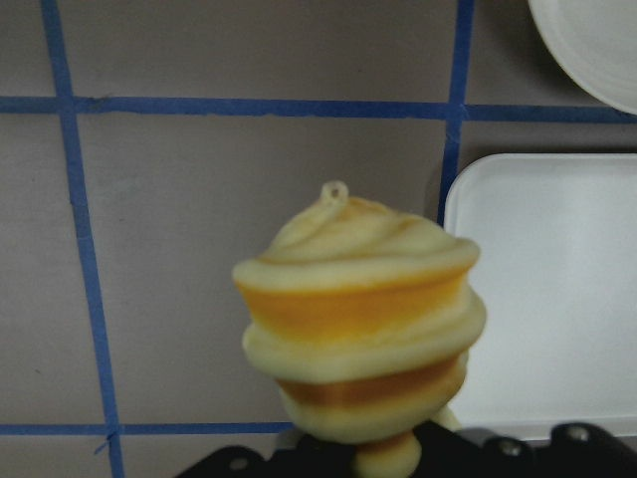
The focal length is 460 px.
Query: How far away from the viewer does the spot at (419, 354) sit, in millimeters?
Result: about 98 millimeters
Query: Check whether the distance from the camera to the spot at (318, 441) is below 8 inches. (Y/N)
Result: Y
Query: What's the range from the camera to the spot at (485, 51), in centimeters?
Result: about 28.0 centimeters
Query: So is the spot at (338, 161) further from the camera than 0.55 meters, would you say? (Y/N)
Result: N
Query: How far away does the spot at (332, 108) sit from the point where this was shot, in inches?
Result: about 11.3 inches
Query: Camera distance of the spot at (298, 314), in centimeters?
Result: about 9.7 centimeters
